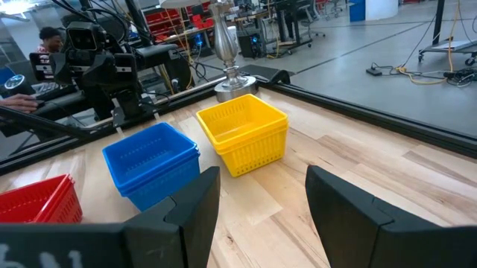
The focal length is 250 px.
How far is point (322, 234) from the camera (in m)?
0.089
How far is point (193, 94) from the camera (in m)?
0.786
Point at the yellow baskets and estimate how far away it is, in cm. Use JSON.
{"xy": [244, 134], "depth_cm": 32.3}
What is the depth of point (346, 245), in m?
0.073
